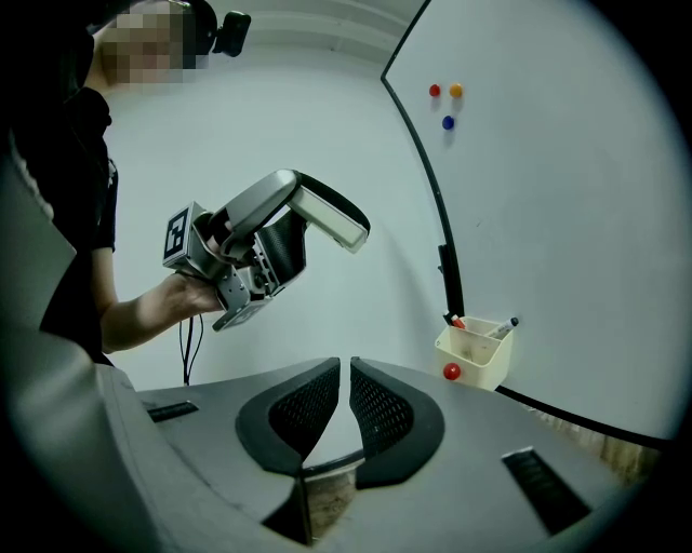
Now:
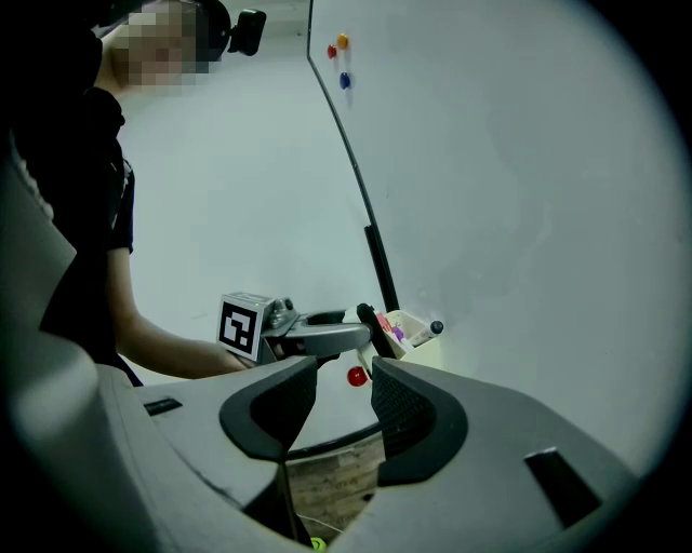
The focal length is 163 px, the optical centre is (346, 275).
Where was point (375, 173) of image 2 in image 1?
[466, 205]
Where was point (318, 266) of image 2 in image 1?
[347, 278]
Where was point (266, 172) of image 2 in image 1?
hidden
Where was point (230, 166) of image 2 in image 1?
[264, 165]
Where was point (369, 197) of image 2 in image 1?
[449, 221]
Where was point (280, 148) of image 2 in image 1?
[317, 157]
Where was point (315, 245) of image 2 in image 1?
[345, 257]
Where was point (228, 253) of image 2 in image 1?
hidden
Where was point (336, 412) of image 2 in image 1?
[350, 428]
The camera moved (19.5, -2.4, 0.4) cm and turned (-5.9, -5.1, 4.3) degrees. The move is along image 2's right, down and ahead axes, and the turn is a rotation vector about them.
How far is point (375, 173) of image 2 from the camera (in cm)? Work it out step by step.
In image 1: (466, 205)
Lens distortion: too large to triangulate
Depth by eye ≈ 21.6 cm
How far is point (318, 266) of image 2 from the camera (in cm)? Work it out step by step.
In image 1: (347, 278)
Lens distortion: small
Without the rotation = (347, 278) rotated by (5.9, 5.1, -4.3) degrees = (361, 261)
Disparity in x = 361 - 318 = 43 px
Pixels from centre = 361 - 346 = 15 px
Depth = (focal length * move right - pixels from centre * move ahead) / disparity = (163 * 19.5 - 15 * 0.4) / 43 = (3178.5 - 6) / 43 = 3172.5 / 43 = 73.8 cm
